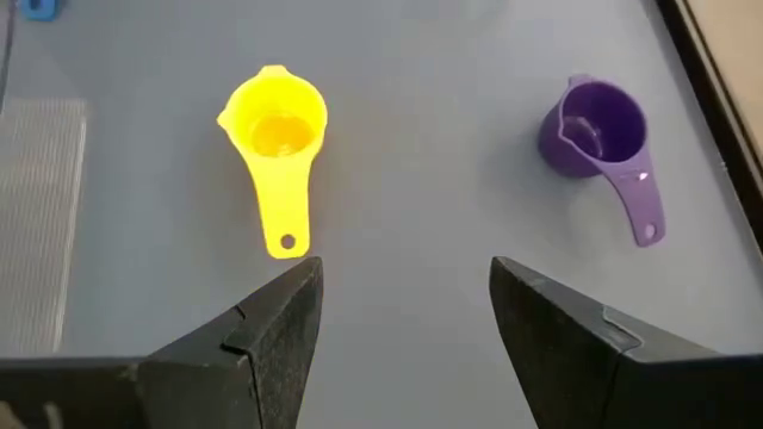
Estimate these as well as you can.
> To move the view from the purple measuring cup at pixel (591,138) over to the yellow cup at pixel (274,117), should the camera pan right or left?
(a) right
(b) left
(b) left
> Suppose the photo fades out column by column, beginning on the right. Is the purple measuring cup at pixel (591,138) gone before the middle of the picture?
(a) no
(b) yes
(b) yes
